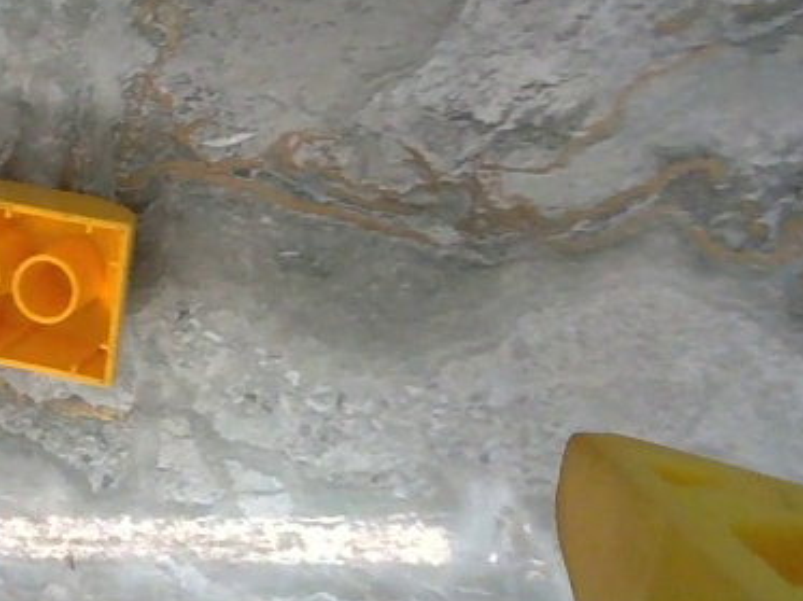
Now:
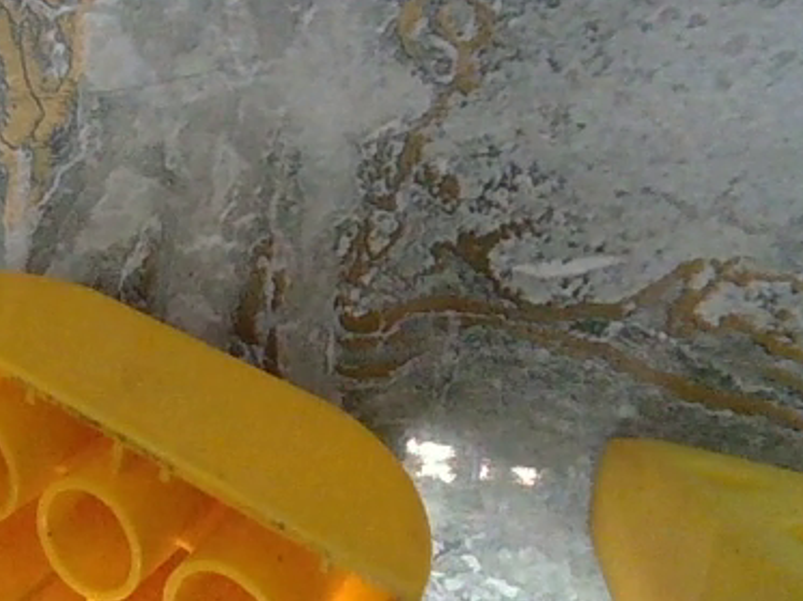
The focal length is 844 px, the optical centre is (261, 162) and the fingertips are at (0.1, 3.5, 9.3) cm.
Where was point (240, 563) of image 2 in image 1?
[52, 252]
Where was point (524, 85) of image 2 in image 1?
[200, 45]
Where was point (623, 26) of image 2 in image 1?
[243, 14]
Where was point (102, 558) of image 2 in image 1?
out of view
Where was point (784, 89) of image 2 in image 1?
[317, 41]
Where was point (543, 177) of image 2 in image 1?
[213, 92]
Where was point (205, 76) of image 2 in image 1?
[43, 48]
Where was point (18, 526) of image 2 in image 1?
out of view
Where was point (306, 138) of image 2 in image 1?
[95, 79]
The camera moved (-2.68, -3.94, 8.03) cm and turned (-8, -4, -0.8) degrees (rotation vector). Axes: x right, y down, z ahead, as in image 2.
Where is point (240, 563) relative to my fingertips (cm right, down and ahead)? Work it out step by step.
Match in image 1: (52, 252)
Lens distortion: small
Corrected for the turn = (52, 252) rotated by (8, 4, 0.8) degrees = (114, 131)
Parallax in y = 131 - 563 = -432 px
Pixels from centre = 131 - 162 = -31 px
Depth = (focal length * move down - pixels from centre * move ahead) / parallax = (844 * (-3.94) - (-31) * 8.03) / (-432) = (-3325.36 - (-248.93)) / (-432) = -3076.43 / (-432) = 7.1 cm
Right of the camera = (x - centre x) * depth / focal length = (240 - 261) * 7.1 / 844 = -0.2 cm
Down from the camera = (y - centre y) * depth / focal length = (563 - 162) * 7.1 / 844 = 3.4 cm
From the fingertips = (right, down, depth) - fingertips = (-0.2, 3.4, 7.1) - (0.1, 3.5, 9.3) = (-0.3, -0.1, -2.2) cm
Would the fingertips close on that exact spot? maybe
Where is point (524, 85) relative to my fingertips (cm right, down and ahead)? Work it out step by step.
Match in image 1: (200, 45)
Lens distortion: small
Corrected for the turn = (200, 45) rotated by (8, 4, 0.8) degrees = (261, -78)
Parallax in x = 261 - 524 = -263 px
Pixels from centre = 261 - 261 = 0 px
Depth = (focal length * move right - pixels from centre * move ahead) / parallax = (844 * (-2.68) - 0 * 8.03) / (-263) = (-2261.92 - 0) / (-263) = -2261.92 / (-263) = 8.6 cm
Right of the camera = (x - centre x) * depth / focal length = (524 - 261) * 8.6 / 844 = 2.7 cm
Down from the camera = (y - centre y) * depth / focal length = (85 - 162) * 8.6 / 844 = -0.8 cm
From the fingertips = (right, down, depth) - fingertips = (2.7, -0.8, 8.6) - (0.1, 3.5, 9.3) = (2.6, -4.3, -0.7) cm
Would the fingertips close on that exact spot? no
